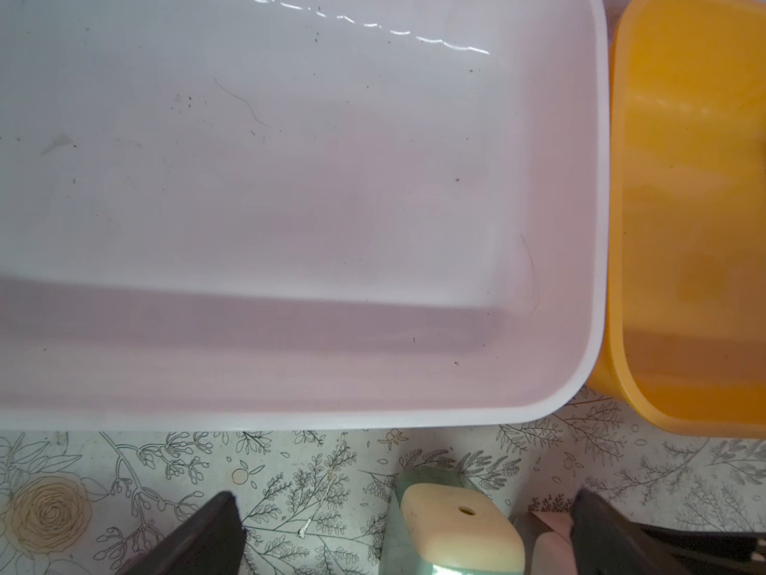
(1) How far ahead along the tool axis is the shallow white plastic tray located at <266, 196> from the TCP? Give it in millimeters. Use a full sentence.
Solution: The gripper's remaining advance to be level with the shallow white plastic tray located at <266, 196> is 160 mm.
(2) Should you shift left or right to be lined up with the shallow white plastic tray located at <266, 196>? Use a full sentence.
Solution: The side of the gripper that the shallow white plastic tray located at <266, 196> is on is the left.
